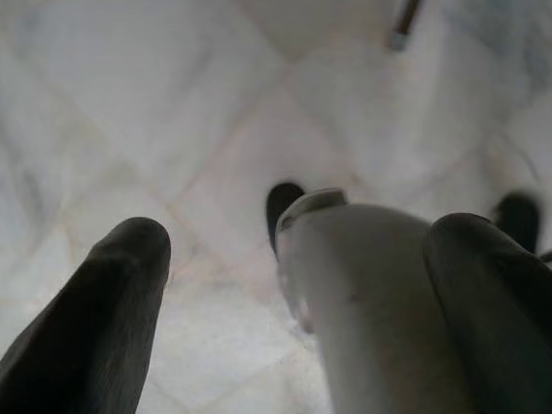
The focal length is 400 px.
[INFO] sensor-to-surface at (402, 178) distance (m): 0.584
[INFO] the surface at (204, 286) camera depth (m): 0.600
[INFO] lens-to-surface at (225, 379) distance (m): 0.613
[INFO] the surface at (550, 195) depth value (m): 0.584
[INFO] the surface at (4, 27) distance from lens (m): 0.574
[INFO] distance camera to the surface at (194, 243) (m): 0.593
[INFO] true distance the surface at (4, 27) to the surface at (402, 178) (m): 0.638
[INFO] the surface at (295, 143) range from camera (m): 0.577
